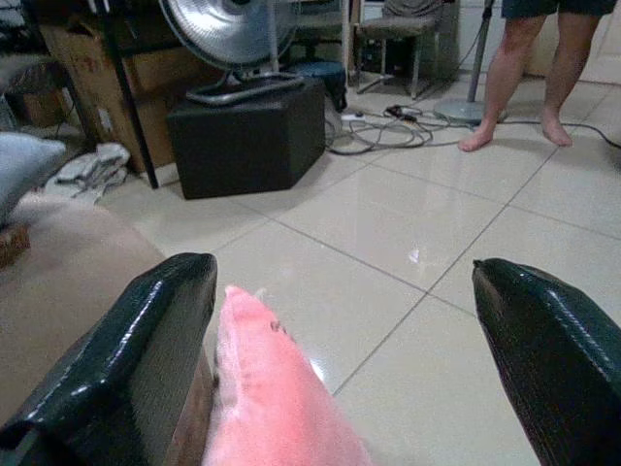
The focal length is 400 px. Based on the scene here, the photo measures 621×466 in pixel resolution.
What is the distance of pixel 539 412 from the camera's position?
0.242 feet

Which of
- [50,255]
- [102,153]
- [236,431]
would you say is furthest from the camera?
[102,153]

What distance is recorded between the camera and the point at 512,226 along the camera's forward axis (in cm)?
114.3

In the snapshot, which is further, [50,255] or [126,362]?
[50,255]

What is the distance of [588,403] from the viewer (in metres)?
0.062

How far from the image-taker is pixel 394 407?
28.27 inches

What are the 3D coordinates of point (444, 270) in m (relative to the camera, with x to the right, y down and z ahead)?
(0.331, 0.090, 1.002)

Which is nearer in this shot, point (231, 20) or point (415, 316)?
point (415, 316)

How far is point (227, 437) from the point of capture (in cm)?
32.3

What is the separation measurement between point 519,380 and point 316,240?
3.405 ft

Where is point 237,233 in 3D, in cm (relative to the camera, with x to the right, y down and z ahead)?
(-22.4, -0.4, 115.8)

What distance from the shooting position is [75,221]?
1.775 feet

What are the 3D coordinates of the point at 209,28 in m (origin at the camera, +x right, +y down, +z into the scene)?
(-0.308, -0.605, 1.155)

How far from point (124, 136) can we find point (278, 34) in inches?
26.28

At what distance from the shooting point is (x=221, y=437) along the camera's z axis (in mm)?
325

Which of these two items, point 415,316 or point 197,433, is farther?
point 415,316

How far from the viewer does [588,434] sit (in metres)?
0.063

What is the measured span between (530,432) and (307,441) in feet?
1.008

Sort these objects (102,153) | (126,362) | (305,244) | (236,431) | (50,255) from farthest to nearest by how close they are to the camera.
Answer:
(102,153) → (305,244) → (50,255) → (236,431) → (126,362)

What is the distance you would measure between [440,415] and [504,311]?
0.707m

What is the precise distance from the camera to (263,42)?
1249mm

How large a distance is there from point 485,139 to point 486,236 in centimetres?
65.2

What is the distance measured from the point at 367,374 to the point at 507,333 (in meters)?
0.736
